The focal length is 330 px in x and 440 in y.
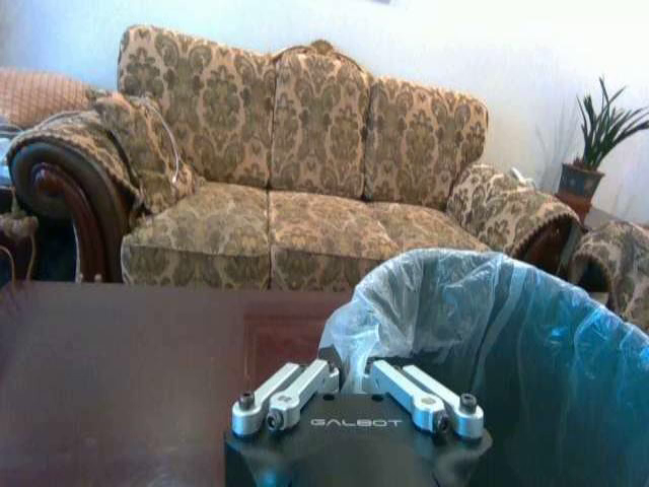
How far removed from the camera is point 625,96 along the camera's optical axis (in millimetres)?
2406

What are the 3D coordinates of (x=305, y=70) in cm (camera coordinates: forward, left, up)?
(171.1, 11.1, 68.2)

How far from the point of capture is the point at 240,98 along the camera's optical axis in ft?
5.41

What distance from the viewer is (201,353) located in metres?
0.68

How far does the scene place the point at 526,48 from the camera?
215.9 cm

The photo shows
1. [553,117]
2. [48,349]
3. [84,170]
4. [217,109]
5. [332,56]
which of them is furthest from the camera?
[553,117]

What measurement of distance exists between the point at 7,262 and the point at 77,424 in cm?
109.1

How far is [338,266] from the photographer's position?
4.234ft

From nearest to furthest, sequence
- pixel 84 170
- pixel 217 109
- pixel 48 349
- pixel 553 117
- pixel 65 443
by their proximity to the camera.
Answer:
pixel 65 443
pixel 48 349
pixel 84 170
pixel 217 109
pixel 553 117

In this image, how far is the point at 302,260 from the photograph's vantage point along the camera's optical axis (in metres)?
1.26

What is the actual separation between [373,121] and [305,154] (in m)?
0.41

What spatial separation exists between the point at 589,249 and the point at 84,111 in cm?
211.3

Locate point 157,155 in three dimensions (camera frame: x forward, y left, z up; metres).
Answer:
(1.296, 0.669, 0.265)

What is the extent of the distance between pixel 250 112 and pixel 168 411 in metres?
1.33

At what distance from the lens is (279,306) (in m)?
0.86

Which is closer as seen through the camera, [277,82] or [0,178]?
[0,178]

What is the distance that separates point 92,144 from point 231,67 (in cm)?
72.2

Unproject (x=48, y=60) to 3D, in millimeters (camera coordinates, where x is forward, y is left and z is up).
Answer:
(1683, 1432, 711)

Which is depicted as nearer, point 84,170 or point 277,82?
point 84,170

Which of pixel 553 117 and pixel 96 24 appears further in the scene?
pixel 553 117

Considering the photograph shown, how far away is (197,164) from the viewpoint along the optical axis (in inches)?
63.79

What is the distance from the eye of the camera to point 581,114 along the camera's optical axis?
2.40 meters

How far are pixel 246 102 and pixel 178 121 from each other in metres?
0.33
